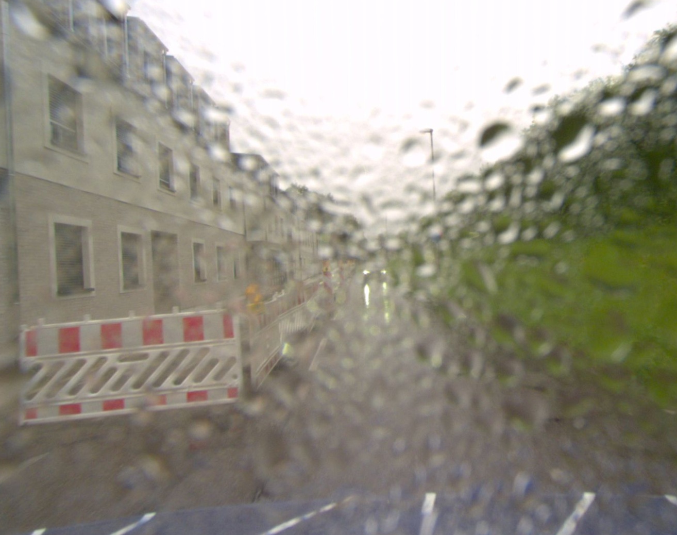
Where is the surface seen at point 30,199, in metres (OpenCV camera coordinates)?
(-5.23, -1.22, 9.58)

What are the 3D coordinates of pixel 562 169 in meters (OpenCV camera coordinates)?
(7.17, -3.11, 13.67)

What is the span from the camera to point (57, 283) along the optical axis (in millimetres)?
10418

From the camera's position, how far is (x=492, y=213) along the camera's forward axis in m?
22.3

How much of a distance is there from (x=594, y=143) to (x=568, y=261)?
10.4 feet

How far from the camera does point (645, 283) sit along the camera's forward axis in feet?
23.4

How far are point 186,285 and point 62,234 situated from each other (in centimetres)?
623

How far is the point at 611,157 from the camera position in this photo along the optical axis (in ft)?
35.9

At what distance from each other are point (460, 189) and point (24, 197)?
2140 centimetres

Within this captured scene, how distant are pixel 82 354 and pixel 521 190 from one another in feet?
52.3

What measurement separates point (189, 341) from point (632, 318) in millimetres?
5799

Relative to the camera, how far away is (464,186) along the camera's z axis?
86.4 ft

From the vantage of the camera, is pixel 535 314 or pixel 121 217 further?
pixel 121 217

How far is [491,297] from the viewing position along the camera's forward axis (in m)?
13.2

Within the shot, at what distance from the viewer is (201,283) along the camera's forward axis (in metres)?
18.4

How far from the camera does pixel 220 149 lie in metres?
23.2

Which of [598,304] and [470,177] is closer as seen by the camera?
[598,304]

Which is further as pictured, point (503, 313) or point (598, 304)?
point (503, 313)

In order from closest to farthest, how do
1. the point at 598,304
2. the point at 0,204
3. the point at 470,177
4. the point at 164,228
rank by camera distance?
1. the point at 598,304
2. the point at 0,204
3. the point at 164,228
4. the point at 470,177

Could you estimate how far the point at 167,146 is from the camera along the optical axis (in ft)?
51.7

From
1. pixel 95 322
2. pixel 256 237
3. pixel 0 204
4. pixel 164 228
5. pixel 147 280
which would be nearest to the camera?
pixel 0 204

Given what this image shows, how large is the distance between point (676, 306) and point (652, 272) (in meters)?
1.79

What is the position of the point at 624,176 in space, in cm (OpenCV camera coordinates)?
(705, -223, 1029)
